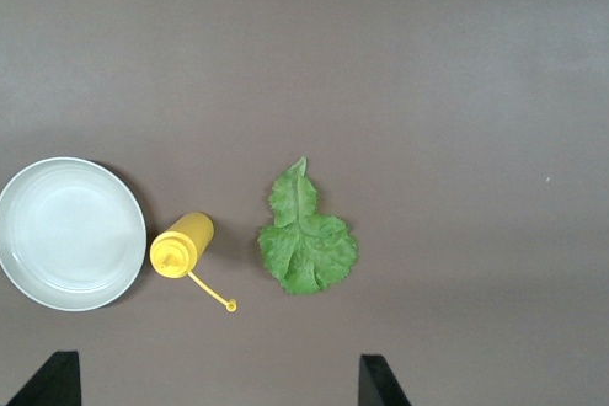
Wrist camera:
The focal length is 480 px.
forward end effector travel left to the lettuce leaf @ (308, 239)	422 millimetres
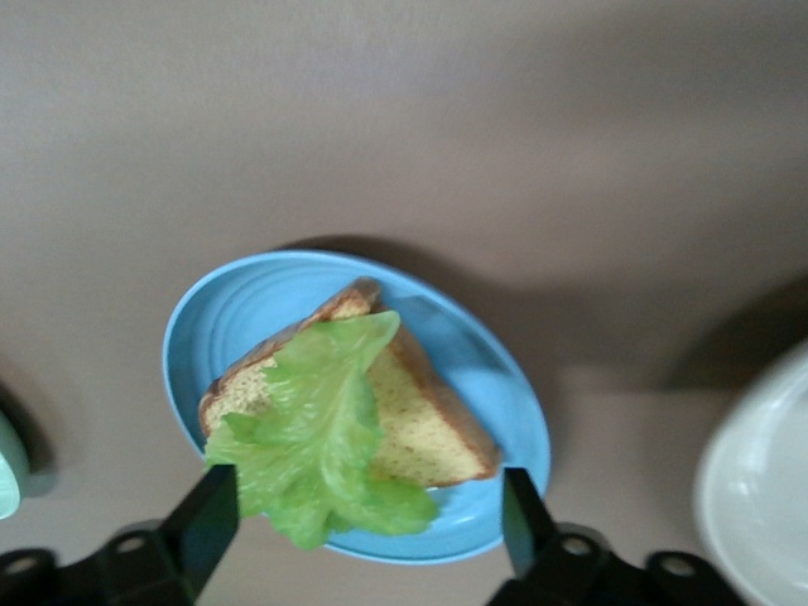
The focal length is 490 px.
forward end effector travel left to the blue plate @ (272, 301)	66 millimetres
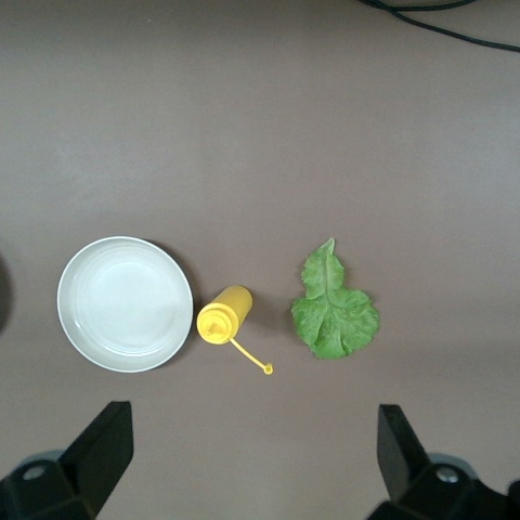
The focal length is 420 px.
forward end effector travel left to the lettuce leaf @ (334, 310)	420 millimetres
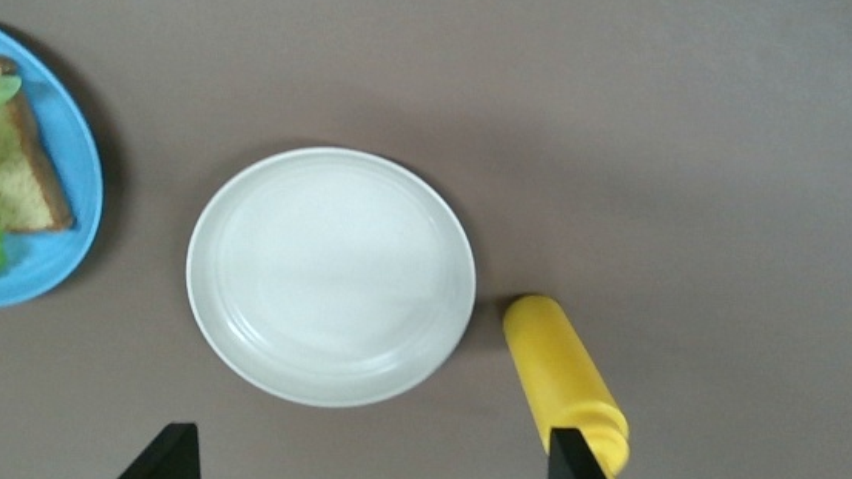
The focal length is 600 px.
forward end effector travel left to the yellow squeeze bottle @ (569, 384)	179 millimetres
